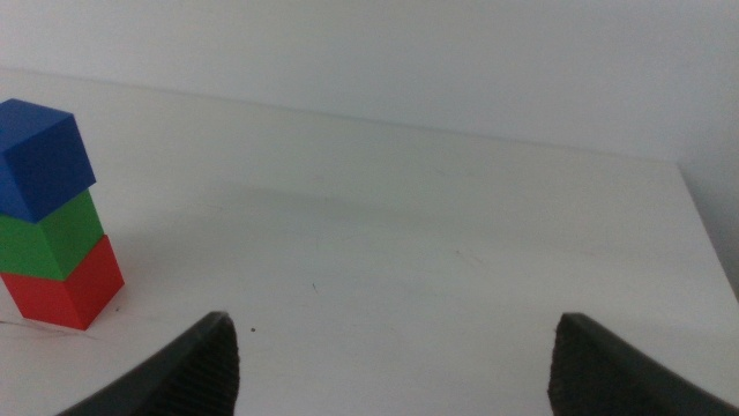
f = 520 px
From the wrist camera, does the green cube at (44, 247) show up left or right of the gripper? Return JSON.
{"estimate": "left"}

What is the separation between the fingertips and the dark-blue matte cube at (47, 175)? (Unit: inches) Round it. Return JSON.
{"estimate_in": 12}

